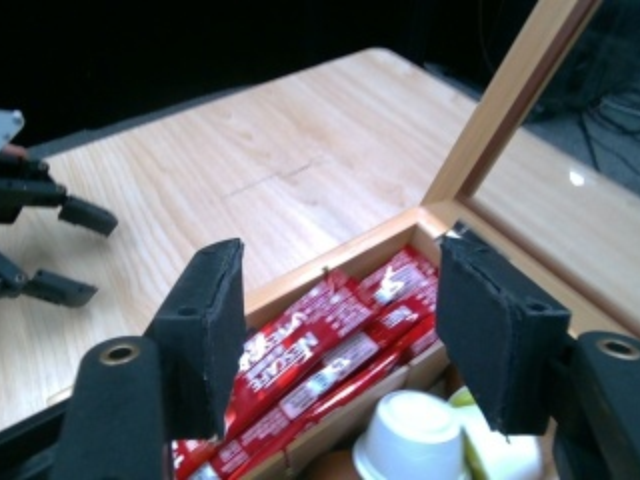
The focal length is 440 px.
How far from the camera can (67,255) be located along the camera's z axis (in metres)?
0.342

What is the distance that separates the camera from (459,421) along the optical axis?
0.653ft

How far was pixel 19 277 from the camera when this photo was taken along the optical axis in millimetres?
268

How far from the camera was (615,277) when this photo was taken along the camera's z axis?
22.0cm

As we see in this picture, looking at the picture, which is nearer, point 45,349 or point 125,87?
point 45,349

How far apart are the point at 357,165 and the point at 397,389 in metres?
0.254

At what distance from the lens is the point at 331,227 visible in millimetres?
366

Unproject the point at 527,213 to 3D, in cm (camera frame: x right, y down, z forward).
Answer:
(11.7, -1.5, 24.9)

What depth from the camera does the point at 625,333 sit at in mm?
207

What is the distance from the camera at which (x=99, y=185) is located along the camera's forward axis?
39.7 cm

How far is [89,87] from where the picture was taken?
1.041 m

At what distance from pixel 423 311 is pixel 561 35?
15.4 cm

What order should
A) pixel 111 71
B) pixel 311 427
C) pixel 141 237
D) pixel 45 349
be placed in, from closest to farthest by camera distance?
pixel 311 427, pixel 45 349, pixel 141 237, pixel 111 71

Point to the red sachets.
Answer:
[333,351]

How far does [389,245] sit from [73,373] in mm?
220

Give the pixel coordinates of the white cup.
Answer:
(413, 437)

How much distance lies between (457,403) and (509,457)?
34 millimetres

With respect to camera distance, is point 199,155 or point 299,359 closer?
point 299,359

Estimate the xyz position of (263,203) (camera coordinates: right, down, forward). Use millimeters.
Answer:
(-51, -33, 384)
